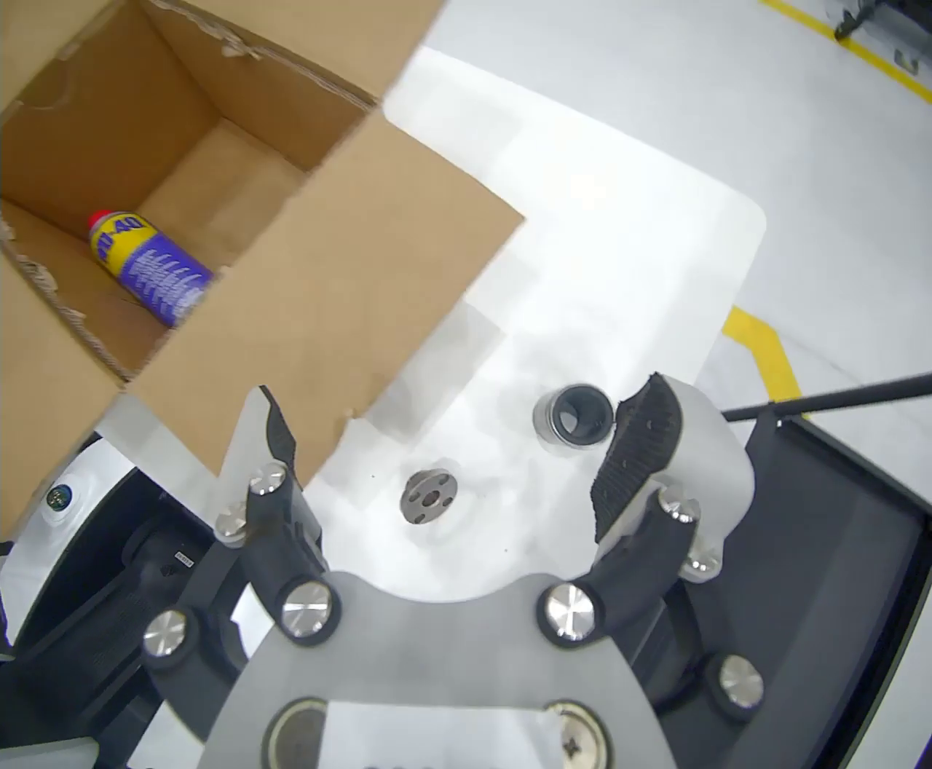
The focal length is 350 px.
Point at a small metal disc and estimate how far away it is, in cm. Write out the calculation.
Pixel: (431, 497)
Edge pixels: (406, 485), (449, 507)
Apparent size = √((449 - 406)² + (507 - 485)²) = 48 px
Actual size ≈ 4.2 cm
Depth = focal length · actual size / apparent size = 350 · 4.2 / 48 = 30.6 cm
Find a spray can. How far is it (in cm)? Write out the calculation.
Pixel: (148, 266)
Edge pixels: (124, 286), (165, 234)
Apparent size = √((165 - 124)² + (286 - 234)²) = 66 px
Actual size ≈ 6.4 cm
Depth = focal length · actual size / apparent size = 350 · 6.4 / 66 = 33.9 cm
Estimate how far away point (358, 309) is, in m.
0.20
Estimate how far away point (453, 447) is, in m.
0.34
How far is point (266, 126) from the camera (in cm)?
34.9
